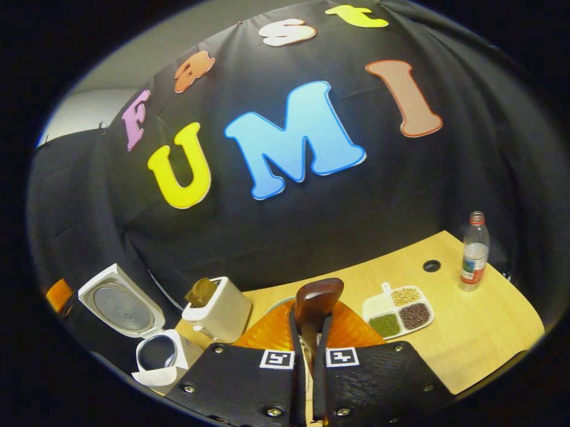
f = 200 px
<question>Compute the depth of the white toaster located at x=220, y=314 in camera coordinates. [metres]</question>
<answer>Estimated at 0.44 m.</answer>
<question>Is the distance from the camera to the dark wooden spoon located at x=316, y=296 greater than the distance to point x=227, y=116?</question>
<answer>No</answer>
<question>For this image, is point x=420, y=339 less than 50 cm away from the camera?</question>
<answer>Yes</answer>
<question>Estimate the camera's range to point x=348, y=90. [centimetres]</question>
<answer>38 cm or so.</answer>
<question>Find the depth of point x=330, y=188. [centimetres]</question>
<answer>About 49 cm from the camera.</answer>
